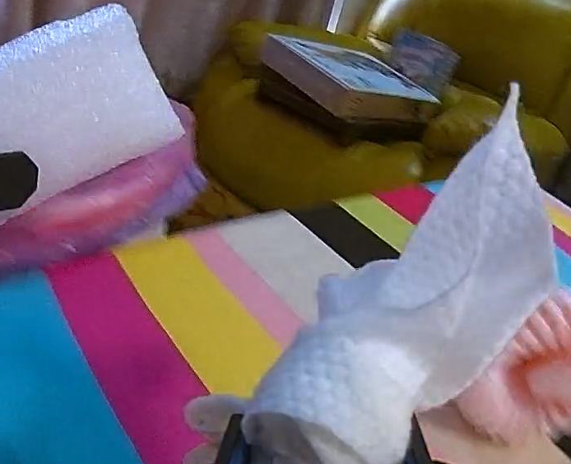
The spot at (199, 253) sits 12in from the camera.
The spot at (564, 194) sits 63in from the camera.
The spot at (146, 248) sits 12in from the camera.
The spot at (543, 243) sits 4in from the camera.
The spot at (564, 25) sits 51in from the camera.
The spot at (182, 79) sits 59in from the camera.
